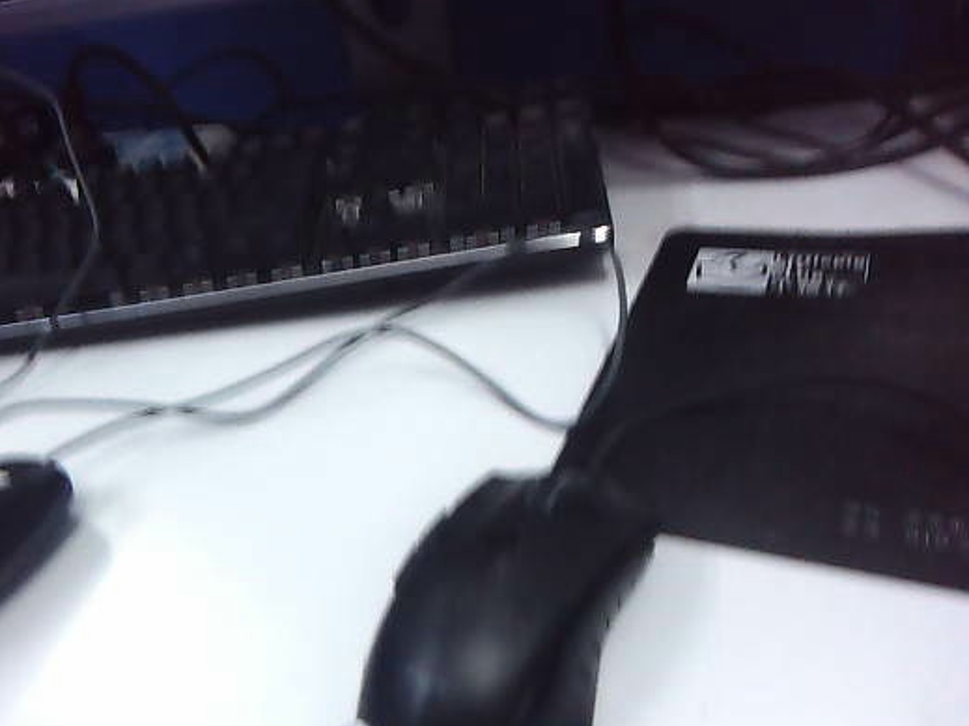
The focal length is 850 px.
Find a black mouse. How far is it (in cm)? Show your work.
Location: (480, 680)
Edges: (391, 605), (596, 673)
Size in pixels = √((596 - 391)² + (673 - 605)²) = 216 px
Actual size ≈ 5.9 cm
Distance = focal length · actual size / size in pixels = 850 · 5.9 / 216 = 23.2 cm
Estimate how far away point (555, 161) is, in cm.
41.4
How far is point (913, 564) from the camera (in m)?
0.26
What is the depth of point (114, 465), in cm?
37.0
